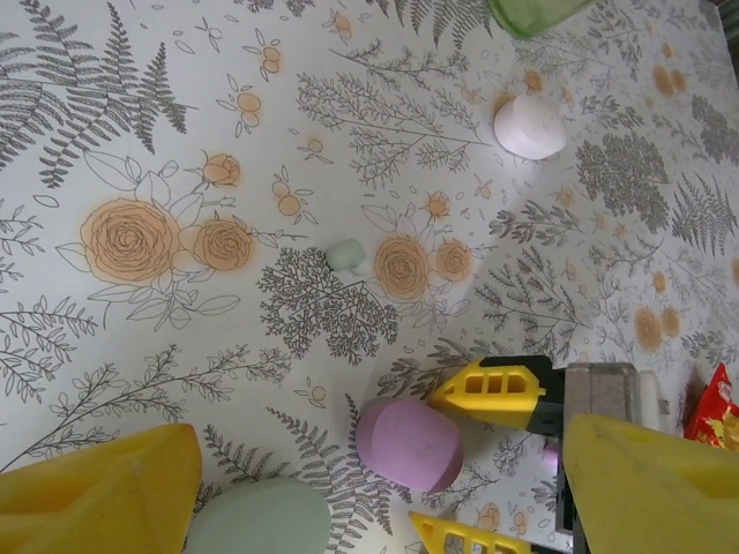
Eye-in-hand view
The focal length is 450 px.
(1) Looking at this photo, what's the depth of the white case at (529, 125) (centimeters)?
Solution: 32.8 cm.
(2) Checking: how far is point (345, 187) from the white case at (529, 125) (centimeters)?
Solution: 15.5 cm.
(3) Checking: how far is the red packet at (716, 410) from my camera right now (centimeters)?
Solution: 38.9 cm.
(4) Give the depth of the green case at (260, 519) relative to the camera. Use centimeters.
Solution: 18.5 cm.
